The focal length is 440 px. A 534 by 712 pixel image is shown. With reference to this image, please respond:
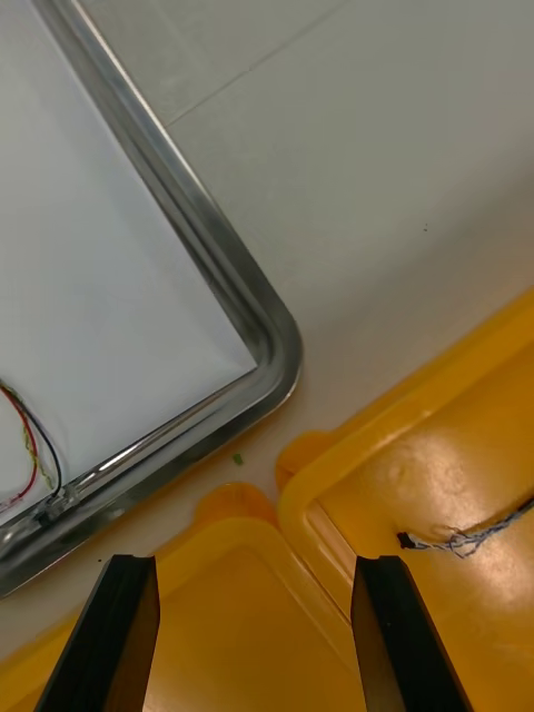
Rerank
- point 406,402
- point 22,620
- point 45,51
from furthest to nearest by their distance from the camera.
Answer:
point 22,620, point 45,51, point 406,402

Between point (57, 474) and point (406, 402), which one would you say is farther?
point (57, 474)

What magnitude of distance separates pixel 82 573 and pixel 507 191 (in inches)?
14.50

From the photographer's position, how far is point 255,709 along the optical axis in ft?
0.985

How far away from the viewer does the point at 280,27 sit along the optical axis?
259mm

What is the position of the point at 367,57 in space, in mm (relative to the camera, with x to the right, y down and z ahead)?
(67, -182, 265)

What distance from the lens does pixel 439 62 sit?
10.56 inches

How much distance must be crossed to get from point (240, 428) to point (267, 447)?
0.043 metres

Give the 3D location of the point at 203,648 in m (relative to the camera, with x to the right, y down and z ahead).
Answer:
(-0.037, 0.197, 0.292)

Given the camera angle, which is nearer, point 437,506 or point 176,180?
point 176,180

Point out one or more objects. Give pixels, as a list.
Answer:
- twisted cable (467, 541)

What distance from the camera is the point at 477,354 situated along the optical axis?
0.216 m

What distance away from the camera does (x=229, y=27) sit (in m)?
0.257

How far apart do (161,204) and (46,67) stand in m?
0.099

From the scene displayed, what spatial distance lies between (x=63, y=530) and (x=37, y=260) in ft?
0.524

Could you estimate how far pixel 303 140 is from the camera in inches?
10.52

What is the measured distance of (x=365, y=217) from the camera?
0.275m

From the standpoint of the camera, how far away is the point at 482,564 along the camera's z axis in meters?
0.304
